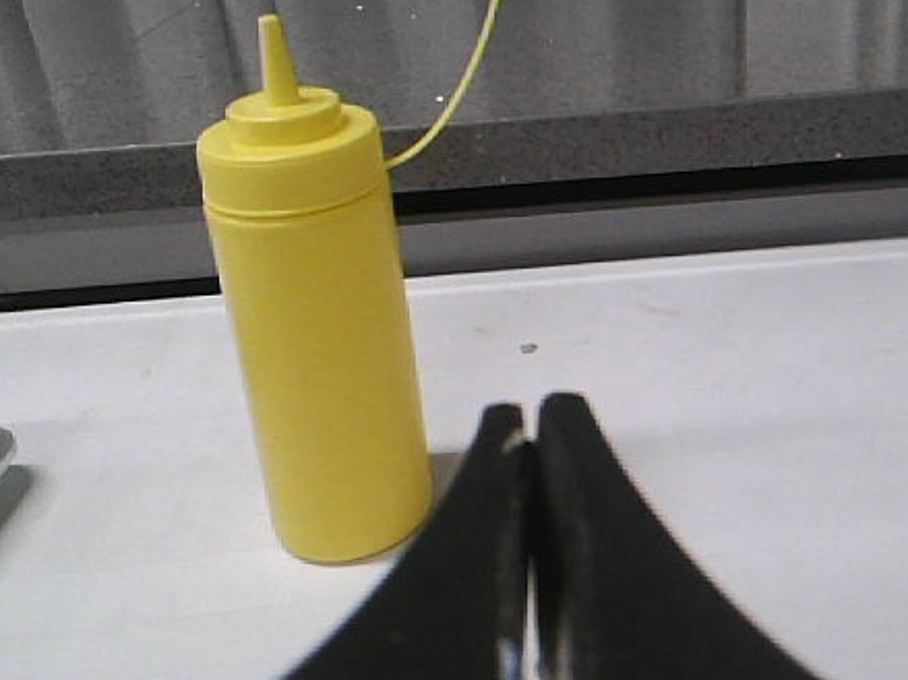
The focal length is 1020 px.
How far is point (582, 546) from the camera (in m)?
0.082
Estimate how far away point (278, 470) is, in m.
0.375
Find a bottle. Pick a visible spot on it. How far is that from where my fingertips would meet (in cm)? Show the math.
Where the fingertips would meet: at (559, 476), depth ≈ 11.7 cm
Bottle: at (294, 174), depth ≈ 32.3 cm
Forward = object depth − fingertip depth = 32.3 − 11.7 = 20.6 cm
Right of the fingertips ≈ -7.9 cm
Down from the fingertips ≈ -3.9 cm
Total distance = √(forward² + right² + down²) = √(20.6² + (-7.9)² + (-3.9)²) = 22.4 cm
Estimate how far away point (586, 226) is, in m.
0.599
